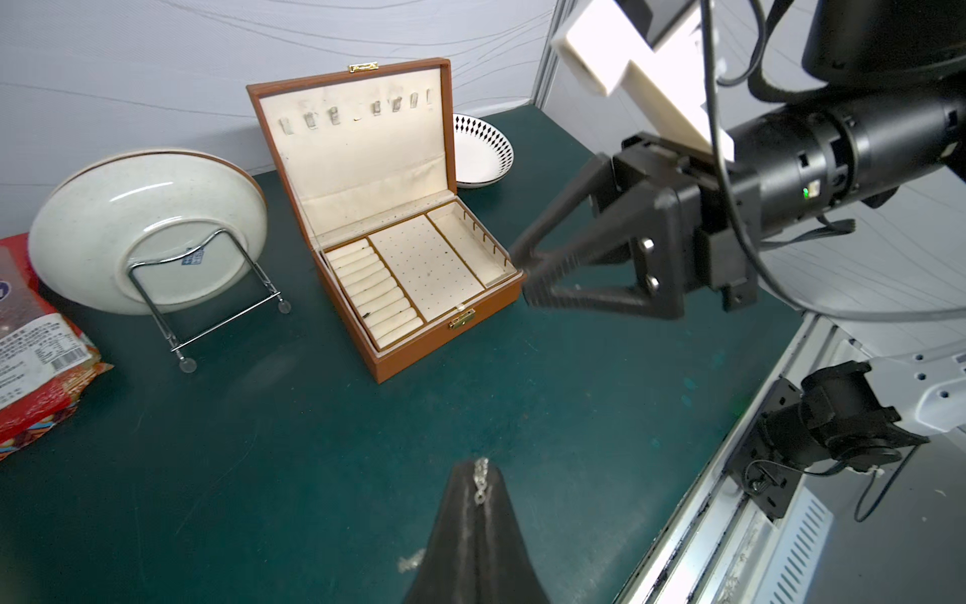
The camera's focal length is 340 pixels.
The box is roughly 23 cm across.
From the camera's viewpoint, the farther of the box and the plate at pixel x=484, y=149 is the plate.
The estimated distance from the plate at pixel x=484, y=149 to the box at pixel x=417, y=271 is 37 cm.
